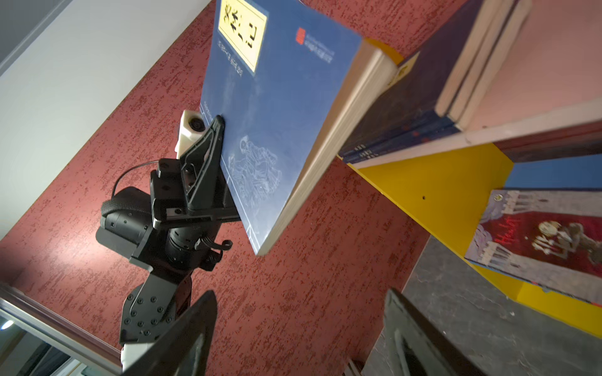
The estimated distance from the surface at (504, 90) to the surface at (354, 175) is 21.3 inches.
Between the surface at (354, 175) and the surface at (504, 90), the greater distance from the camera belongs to the surface at (354, 175).
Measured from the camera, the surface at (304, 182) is 4.5 inches away.
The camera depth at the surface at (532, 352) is 13.7 inches.
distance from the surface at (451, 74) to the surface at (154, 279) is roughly 13.6 inches
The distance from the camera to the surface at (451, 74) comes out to 6.3 inches.
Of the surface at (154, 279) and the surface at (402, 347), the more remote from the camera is the surface at (154, 279).
